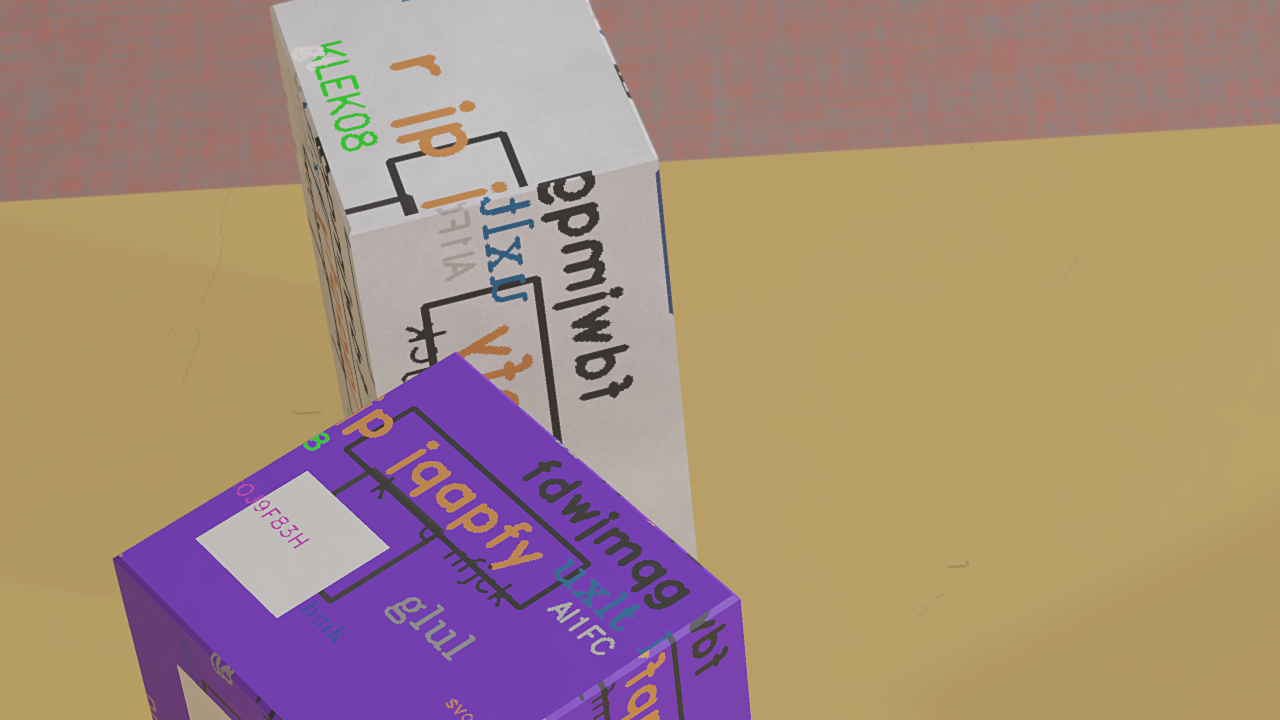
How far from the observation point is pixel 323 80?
814 millimetres

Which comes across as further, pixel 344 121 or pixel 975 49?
pixel 975 49

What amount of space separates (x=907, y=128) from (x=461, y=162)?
1.437 metres

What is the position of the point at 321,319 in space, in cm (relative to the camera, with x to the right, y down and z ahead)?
(-7.5, -1.0, 94.4)

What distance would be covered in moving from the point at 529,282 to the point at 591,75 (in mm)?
44

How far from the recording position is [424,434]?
617 mm

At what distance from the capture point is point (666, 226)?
3.141 feet

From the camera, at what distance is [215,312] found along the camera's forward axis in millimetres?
948

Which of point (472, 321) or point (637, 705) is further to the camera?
point (472, 321)

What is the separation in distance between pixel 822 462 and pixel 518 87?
136 mm

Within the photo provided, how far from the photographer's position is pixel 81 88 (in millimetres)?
2294

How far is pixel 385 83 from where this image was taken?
0.812m

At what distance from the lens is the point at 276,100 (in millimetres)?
2273

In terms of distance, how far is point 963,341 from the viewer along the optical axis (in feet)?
3.025

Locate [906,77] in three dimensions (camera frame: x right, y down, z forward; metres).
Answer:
(0.150, -0.159, 2.246)

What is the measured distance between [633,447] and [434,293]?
69mm

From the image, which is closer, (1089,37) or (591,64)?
(591,64)
